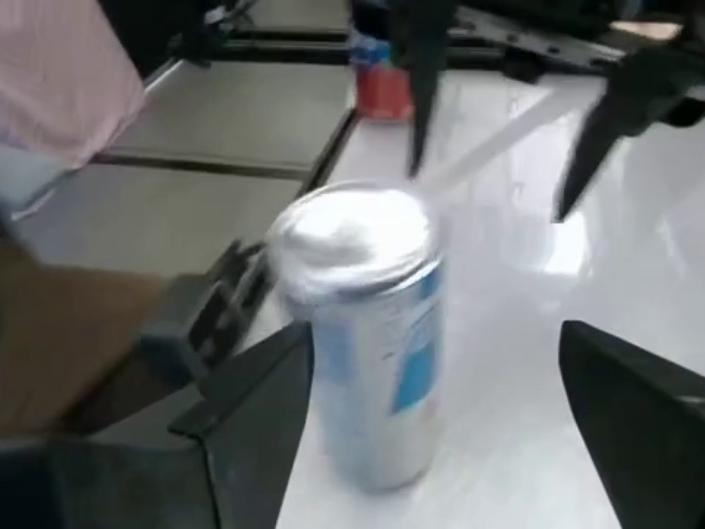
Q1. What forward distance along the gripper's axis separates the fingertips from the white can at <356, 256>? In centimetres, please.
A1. 2.6 centimetres.

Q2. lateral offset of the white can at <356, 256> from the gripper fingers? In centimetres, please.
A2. Around 2.2 centimetres to the left.

